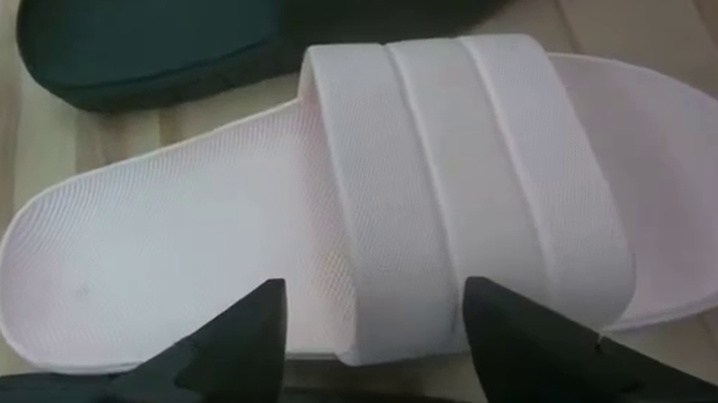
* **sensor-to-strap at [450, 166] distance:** 0.12 m
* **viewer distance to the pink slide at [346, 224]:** 0.11 m
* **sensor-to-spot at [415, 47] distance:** 0.14 m
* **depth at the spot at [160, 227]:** 0.17 m
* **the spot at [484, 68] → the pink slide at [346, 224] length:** 0.06 m
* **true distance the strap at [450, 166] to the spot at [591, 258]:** 0.04 m
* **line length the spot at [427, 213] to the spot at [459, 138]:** 0.02 m
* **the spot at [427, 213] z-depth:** 0.11 m
